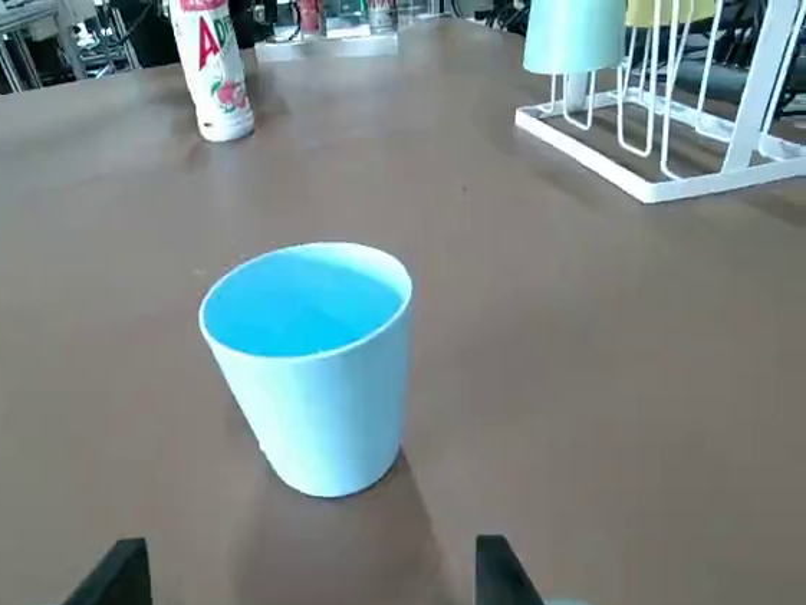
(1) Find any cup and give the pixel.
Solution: x=311, y=367
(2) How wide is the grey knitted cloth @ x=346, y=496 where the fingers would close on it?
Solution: I can't answer that: there isn't a grey knitted cloth in the photo.
